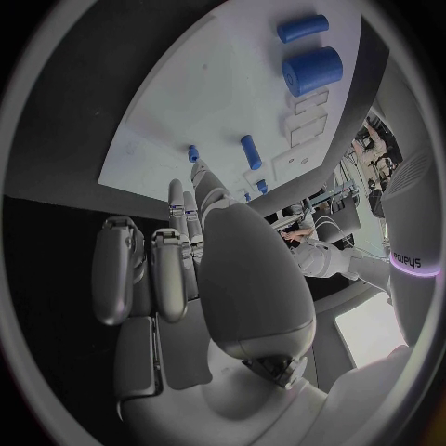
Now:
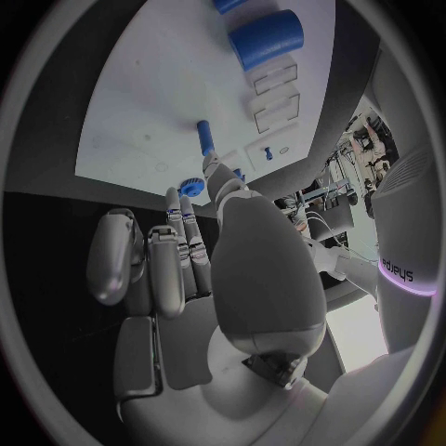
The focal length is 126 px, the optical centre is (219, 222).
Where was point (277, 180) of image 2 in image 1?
[292, 188]
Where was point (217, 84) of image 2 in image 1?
[264, 102]
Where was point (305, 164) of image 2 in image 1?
[317, 172]
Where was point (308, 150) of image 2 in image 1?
[322, 160]
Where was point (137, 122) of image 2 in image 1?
[183, 129]
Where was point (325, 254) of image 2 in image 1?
[339, 255]
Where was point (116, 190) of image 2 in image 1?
[141, 200]
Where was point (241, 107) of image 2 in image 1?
[278, 124]
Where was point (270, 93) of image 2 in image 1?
[305, 114]
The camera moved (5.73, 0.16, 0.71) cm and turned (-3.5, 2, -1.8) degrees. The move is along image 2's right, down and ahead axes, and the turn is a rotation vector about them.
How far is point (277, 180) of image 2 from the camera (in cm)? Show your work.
Same point in image 1: (292, 188)
Lens distortion: too large to triangulate
Depth by eye: about 43.9 cm
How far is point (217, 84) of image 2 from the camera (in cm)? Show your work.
Same point in image 1: (264, 102)
Lens distortion: too large to triangulate
Depth by eye: about 10.9 cm
